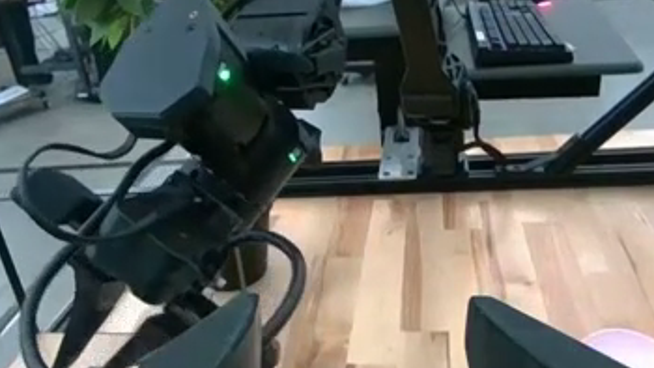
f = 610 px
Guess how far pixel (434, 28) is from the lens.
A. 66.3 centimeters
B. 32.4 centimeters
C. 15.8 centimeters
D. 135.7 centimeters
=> A
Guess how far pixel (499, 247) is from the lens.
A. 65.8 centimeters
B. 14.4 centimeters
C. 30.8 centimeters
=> A
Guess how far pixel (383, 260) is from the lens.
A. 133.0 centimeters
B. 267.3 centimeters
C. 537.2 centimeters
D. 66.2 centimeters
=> D
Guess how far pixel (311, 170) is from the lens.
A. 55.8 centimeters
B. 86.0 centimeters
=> B
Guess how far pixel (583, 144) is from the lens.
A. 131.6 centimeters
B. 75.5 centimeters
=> B
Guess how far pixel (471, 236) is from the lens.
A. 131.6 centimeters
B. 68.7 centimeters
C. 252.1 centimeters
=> B
